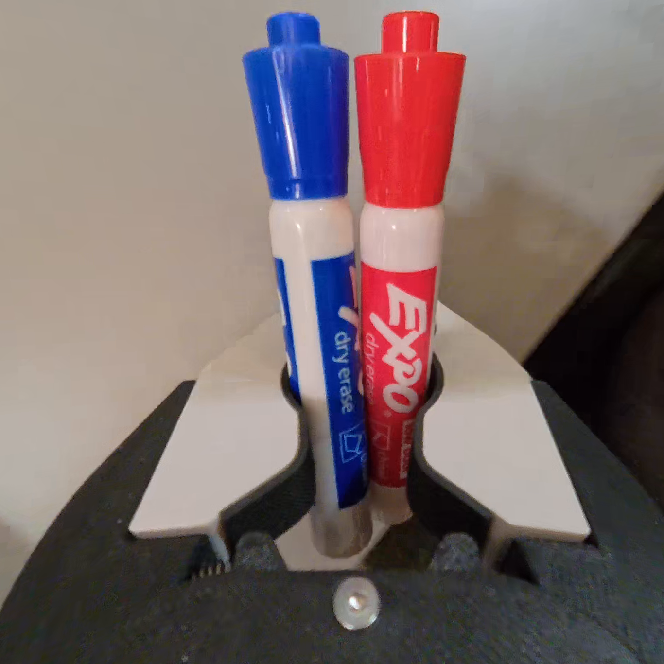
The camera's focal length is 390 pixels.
Q: Check whether the distance from the camera to the spot at pixel (238, 107) is below 25 centimeters.
[a] Yes
[b] No
A: a
Q: Camera distance of the spot at pixel (157, 306)?
[a] 38.5 centimeters
[b] 178.3 centimeters
[c] 82.8 centimeters
[d] 17.9 centimeters
A: d
Q: need distance the spot at pixel (7, 212) to the spot at pixel (31, 628)
[a] 29.5 centimeters
[b] 17.1 centimeters
A: b
